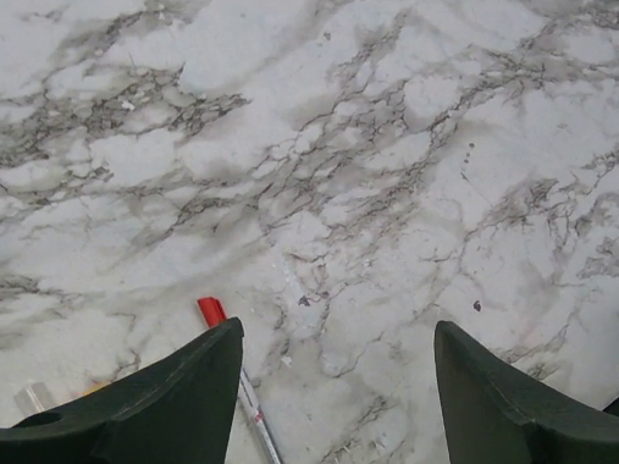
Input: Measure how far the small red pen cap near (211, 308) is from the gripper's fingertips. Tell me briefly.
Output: Straight-line range from the fingertips to the small red pen cap near (211, 308): 205 mm.
